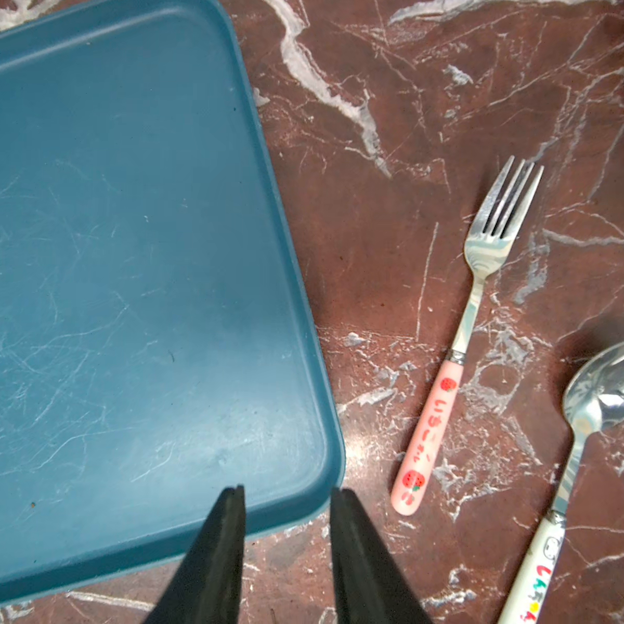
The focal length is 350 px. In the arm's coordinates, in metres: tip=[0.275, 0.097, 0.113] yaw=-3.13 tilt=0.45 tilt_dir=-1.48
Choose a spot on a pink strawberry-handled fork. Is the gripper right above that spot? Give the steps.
Pink strawberry-handled fork: pixel (498, 219)
Spot straight below the gripper: (294, 404)
Offset right in the picture ≈ 0.108 m
Offset up in the picture ≈ 0.093 m
Picture right, in the arm's axes = (cos(yaw), sin(yaw)) = (cos(-3.13), sin(-3.13)) = (-1.000, -0.012)
Picture up, in the arm's axes = (-sin(yaw), cos(yaw)) = (0.012, -1.000)
Move = offset right × picture right + offset up × picture up = 0.108 × (-1.000, -0.012) + 0.093 × (0.012, -1.000) = (-0.107, -0.094) m
Target = tip + move = (0.275, 0.097) + (-0.107, -0.094) = (0.168, 0.003) m
Length of the move = √((-0.107)² + (-0.094)²) = 0.142 m
Lined up (within 0.02 m)? 0.142 ≥ 0.02, so no
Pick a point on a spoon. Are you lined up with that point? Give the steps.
Spoon: pixel (606, 393)
Spot straight below the gripper: (294, 404)
Offset right in the picture ≈ 0.156 m
Offset up in the picture ≈ 0.010 m
Picture right, in the arm's axes = (cos(yaw), sin(yaw)) = (cos(-3.13), sin(-3.13)) = (-1.000, -0.012)
Picture up, in the arm's axes = (-sin(yaw), cos(yaw)) = (0.012, -1.000)
Move = offset right × picture right + offset up × picture up = 0.156 × (-1.000, -0.012) + 0.010 × (0.012, -1.000) = (-0.156, -0.012) m
Target = tip + move = (0.275, 0.097) + (-0.156, -0.012) = (0.119, 0.085) m
Length of the move = √((-0.156)² + (-0.012)²) = 0.156 m
Lined up (within 0.02 m)? 0.156 ≥ 0.02, so no
